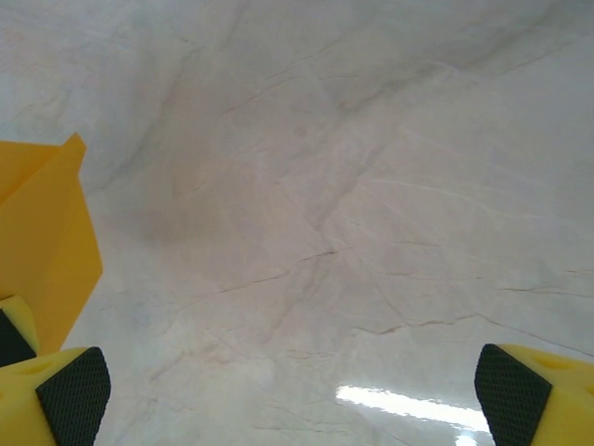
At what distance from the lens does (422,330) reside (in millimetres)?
204

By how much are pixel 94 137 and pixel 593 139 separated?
1.299ft

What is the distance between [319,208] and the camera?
235 mm

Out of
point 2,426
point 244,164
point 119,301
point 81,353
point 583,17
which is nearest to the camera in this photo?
point 2,426

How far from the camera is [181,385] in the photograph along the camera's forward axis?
0.325 meters

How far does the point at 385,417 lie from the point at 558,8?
0.212 metres

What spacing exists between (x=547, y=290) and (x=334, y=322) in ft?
0.363

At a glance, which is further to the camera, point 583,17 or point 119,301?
point 119,301

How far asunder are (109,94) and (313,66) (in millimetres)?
231

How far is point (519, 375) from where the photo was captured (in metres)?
0.078

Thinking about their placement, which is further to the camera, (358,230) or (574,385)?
(358,230)

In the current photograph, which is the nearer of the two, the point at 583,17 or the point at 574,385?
the point at 574,385

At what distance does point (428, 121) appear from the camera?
0.639 ft

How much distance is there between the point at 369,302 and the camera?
0.220 metres

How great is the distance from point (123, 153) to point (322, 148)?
214mm

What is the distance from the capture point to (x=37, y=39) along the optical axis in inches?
17.53

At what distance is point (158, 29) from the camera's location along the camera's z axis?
31.3cm

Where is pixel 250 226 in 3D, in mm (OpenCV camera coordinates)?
(-32, 2, 268)

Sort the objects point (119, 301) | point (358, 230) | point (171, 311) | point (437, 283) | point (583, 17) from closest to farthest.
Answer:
point (583, 17) < point (437, 283) < point (358, 230) < point (171, 311) < point (119, 301)

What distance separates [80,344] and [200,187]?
10.64 inches

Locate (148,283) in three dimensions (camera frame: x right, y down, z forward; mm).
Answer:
(-132, 53, 343)

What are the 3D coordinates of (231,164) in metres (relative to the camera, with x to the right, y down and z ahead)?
(-0.046, -0.041, 0.275)

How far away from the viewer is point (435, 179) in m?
0.195
